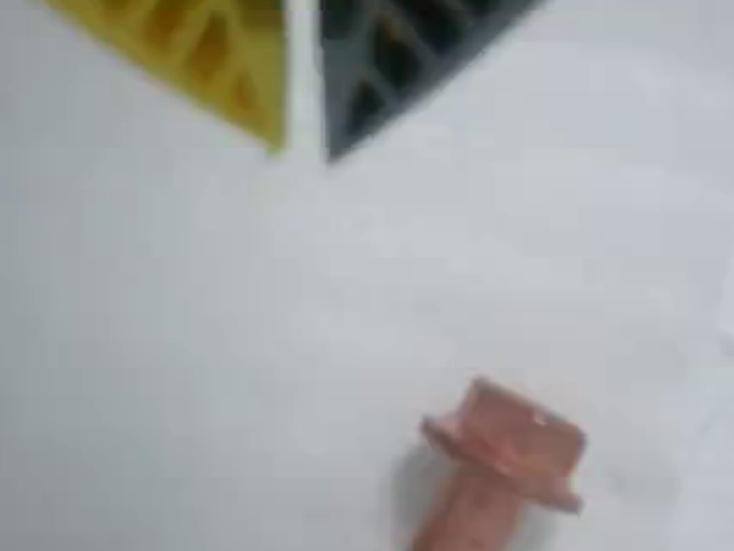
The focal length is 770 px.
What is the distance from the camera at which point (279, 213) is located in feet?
0.734

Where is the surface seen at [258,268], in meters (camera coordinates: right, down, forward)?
(-0.031, -0.002, 0.221)

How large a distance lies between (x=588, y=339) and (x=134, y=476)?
0.429 ft

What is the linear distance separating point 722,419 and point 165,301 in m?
0.155

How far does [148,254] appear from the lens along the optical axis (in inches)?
8.73

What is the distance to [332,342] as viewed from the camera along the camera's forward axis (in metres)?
0.217

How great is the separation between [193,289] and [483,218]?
8.5 cm

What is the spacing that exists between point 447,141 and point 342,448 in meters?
0.092

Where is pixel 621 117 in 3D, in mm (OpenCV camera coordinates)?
(70, -44, 227)

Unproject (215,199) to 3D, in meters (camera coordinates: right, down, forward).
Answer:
(-0.044, -0.022, 0.224)

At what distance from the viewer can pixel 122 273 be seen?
0.725 feet

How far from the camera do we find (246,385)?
215mm

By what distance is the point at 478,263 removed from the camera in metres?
0.220

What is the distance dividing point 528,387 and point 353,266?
0.058 metres

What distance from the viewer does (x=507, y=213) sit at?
0.731 ft

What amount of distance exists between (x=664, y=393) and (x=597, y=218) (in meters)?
0.050

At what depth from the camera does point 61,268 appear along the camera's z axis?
0.725 feet

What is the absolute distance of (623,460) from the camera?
211mm
